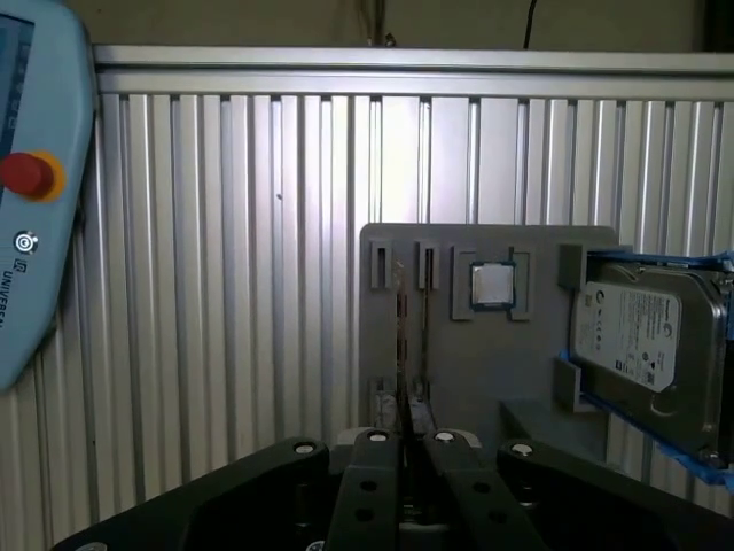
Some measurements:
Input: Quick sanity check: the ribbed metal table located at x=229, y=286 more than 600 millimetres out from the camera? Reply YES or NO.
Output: NO
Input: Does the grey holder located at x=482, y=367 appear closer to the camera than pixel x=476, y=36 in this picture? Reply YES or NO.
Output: YES
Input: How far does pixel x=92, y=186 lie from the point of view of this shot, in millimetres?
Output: Somewhere near 357 millimetres.
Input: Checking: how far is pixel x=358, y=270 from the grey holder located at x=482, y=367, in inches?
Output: They're about 5.0 inches apart.
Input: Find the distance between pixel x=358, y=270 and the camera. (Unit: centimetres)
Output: 36.6 centimetres from the camera.
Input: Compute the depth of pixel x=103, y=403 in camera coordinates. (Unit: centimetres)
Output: Roughly 37.4 centimetres.
